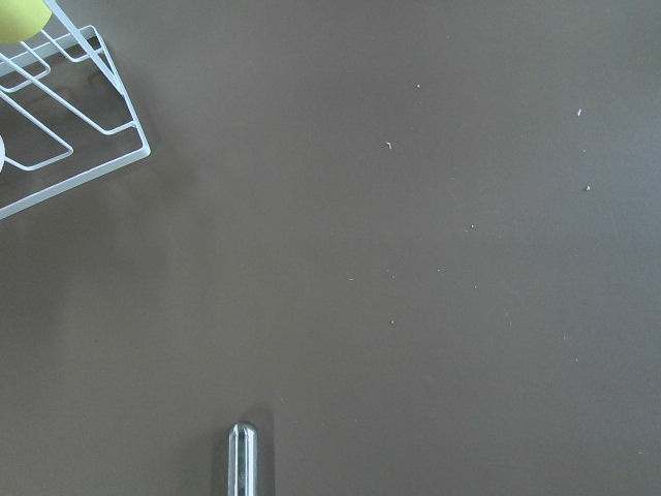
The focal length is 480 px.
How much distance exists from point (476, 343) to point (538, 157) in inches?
6.88

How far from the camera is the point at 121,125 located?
426 mm

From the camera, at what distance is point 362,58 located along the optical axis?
443 millimetres

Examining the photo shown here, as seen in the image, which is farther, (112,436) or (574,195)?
(574,195)

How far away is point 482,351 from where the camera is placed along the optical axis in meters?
0.395

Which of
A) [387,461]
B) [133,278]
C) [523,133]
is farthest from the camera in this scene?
[523,133]

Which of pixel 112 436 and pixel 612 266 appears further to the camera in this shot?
pixel 612 266

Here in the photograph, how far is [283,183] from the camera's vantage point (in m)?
0.420

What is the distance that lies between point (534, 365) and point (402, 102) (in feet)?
0.831

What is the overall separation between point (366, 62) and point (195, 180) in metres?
0.189

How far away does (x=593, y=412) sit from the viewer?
387mm

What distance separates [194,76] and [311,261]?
202 millimetres

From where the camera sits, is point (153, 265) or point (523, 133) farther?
point (523, 133)

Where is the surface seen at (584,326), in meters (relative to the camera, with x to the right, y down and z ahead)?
(0.211, 0.063, 0.400)

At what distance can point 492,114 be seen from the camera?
434 millimetres

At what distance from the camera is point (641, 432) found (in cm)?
38.5

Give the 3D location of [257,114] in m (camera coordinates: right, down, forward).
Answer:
(-0.066, -0.123, 0.432)

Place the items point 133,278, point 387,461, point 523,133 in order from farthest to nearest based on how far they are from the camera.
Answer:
1. point 523,133
2. point 133,278
3. point 387,461

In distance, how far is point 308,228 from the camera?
413mm

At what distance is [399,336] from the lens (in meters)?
0.397

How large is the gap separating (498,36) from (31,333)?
48.7 cm

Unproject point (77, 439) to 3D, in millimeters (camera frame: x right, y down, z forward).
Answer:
(-200, 149, 378)

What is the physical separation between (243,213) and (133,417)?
0.187 m
